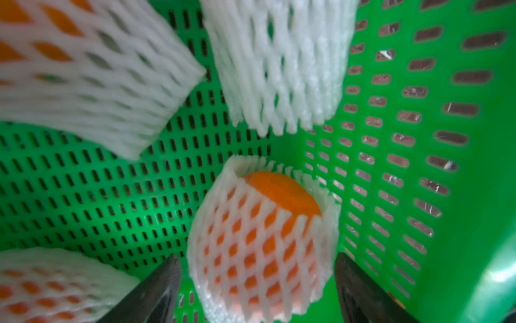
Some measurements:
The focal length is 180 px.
how much to move the arm left or right and up or down so it lines up with the green basket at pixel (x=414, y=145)
Tell me briefly. Go 2.0 in right and 2.6 in up.
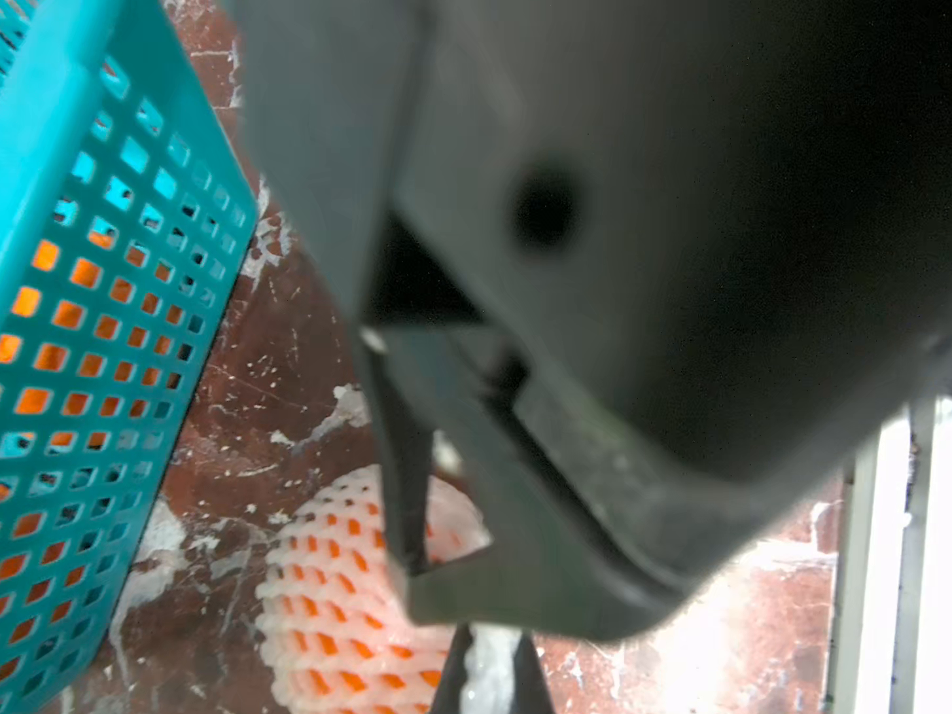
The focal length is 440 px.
how much to move the arm left or right and up or down so it lines up with the slotted blue basket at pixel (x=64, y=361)
Tell me briefly. Go 4.4 in left and 1.7 in up.
